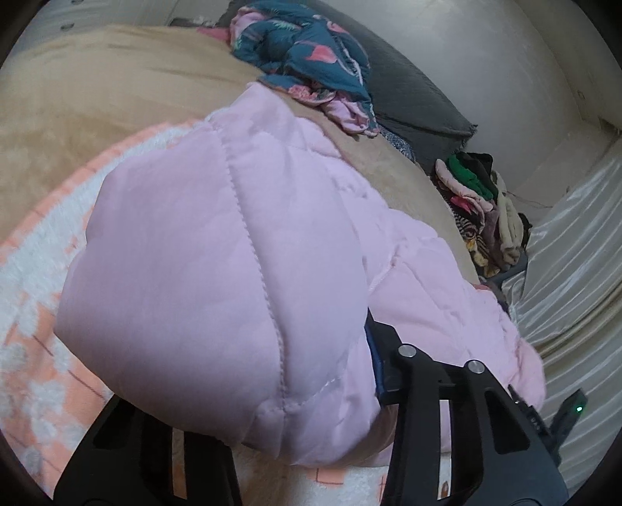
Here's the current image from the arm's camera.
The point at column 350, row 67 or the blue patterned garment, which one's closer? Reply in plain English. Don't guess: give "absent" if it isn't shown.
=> Should be the blue patterned garment.
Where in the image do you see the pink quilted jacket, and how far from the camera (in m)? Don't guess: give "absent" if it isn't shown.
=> column 218, row 249, 0.06 meters
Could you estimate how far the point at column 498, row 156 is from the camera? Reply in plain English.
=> 1.60 meters from the camera.
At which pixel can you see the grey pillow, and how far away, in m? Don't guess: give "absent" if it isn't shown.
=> column 420, row 113, 1.45 meters
